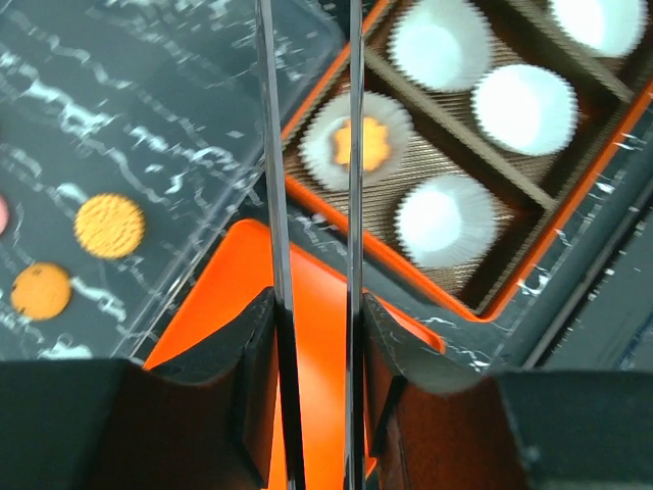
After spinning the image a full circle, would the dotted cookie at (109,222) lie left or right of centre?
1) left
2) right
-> 1
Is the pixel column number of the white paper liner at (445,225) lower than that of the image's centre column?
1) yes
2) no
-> 2
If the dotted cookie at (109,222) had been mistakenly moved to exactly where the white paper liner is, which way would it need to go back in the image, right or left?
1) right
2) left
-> 2
